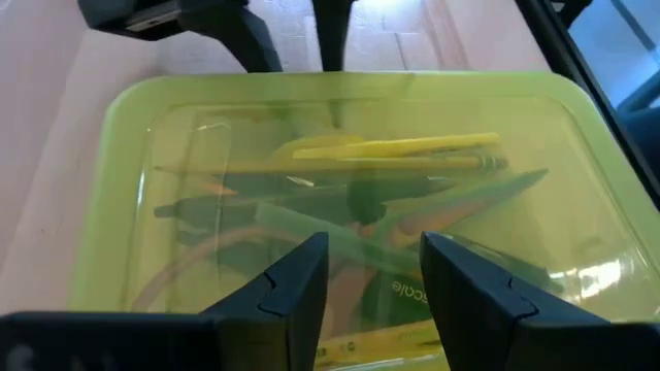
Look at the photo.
Along the optical axis, what's the offset from point <2, 242> to point <188, 55>?
Point <188, 55> is more remote from the camera than point <2, 242> by 6.0 centimetres.
Estimate how far point <78, 104> lies from point <188, 55> in the physical scene.
Point <188, 55> and point <78, 104> sit about 6.6 centimetres from each other.
Point <98, 121> is further than point <309, 353> by how much?
Measured from the camera, point <98, 121> sits behind point <309, 353> by 9.7 centimetres.
How far off is point <78, 104> from whoever took this picture?
From where the picture was taken, point <78, 104> is about 17.9 centimetres away.
does point <507, 273> sit further than 4 centimetres away from the lens
Answer yes or no.
yes
